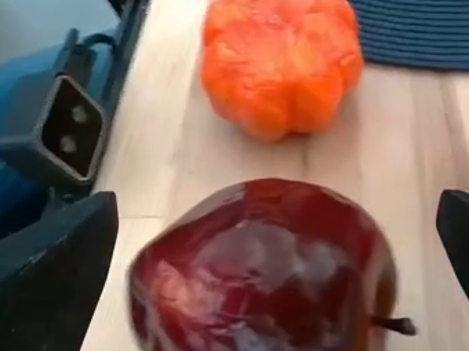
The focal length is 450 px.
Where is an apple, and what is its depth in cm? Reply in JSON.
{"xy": [264, 285], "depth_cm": 11.7}
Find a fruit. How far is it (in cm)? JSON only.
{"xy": [282, 62], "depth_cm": 18.5}
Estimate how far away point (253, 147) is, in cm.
22.6
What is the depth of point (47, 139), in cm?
20.4
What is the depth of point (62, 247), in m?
0.079
